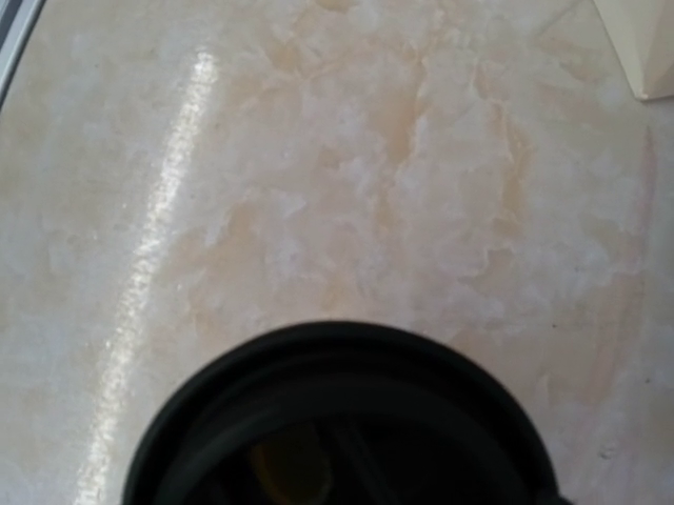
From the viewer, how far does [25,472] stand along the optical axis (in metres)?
0.202

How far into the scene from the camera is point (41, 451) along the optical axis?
203 millimetres

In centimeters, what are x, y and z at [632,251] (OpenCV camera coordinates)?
(13.0, 0.0, 21.4)

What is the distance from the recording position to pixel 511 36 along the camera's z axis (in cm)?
22.9

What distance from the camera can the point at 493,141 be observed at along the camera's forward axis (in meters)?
0.221

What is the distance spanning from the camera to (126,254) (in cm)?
21.5

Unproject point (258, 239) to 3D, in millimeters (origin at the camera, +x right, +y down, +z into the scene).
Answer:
(-30, -6, 216)

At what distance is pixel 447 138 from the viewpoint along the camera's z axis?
0.222 metres

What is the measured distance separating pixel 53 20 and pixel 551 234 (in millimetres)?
251

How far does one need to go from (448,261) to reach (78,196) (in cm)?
15.9

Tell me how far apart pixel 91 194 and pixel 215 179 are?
0.056 metres

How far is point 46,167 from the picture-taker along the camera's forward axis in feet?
0.725

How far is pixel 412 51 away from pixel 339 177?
0.220ft

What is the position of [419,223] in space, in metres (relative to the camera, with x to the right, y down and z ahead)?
(0.036, -0.012, 0.216)

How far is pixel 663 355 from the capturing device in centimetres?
20.8

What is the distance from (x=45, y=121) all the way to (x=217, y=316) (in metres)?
0.121

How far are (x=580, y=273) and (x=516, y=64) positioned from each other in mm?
96

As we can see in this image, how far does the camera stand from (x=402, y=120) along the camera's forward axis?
223 millimetres
